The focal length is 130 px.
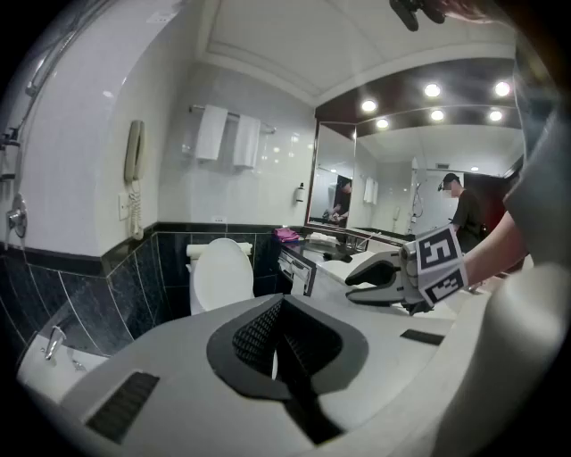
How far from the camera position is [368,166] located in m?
1.203

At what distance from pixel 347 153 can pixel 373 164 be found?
1.167 feet

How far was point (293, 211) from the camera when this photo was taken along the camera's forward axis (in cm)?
118.2

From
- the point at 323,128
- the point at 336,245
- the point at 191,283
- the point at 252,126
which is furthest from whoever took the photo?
the point at 323,128

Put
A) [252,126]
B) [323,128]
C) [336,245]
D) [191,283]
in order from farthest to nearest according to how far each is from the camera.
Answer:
1. [323,128]
2. [336,245]
3. [252,126]
4. [191,283]

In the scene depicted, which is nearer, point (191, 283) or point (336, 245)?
point (191, 283)

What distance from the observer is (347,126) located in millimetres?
1072

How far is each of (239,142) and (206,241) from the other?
696 mm

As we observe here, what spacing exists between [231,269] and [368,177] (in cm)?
151.3

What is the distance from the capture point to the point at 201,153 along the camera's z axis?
0.647m

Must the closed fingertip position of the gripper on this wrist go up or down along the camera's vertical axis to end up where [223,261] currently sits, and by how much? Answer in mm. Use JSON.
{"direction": "down", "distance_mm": 147}

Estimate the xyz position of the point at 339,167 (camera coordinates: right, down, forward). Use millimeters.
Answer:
(554, -605, 1242)

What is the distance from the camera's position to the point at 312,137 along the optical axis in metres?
1.136

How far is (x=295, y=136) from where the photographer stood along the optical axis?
1.040 meters

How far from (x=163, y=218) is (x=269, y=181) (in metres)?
0.783

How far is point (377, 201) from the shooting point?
4.539 ft

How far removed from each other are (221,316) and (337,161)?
59.49 inches

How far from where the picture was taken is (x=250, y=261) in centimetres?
106.3

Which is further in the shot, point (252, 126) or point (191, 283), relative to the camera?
point (252, 126)

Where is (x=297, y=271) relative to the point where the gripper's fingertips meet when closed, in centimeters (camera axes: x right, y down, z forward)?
(7.2, 22.3, 69.7)

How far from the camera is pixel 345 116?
1002 mm

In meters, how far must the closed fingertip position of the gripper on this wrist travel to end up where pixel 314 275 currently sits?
0.631

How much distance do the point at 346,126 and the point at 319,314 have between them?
1.564 metres

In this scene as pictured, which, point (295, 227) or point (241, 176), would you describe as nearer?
point (241, 176)

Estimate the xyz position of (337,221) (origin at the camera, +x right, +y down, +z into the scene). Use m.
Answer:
(0.512, -0.052, 1.249)

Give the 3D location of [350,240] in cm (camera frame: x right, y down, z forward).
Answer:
(57.1, 11.7, 110.3)

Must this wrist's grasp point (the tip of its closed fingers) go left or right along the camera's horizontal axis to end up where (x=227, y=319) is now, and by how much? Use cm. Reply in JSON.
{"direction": "left", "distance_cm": 4.0}
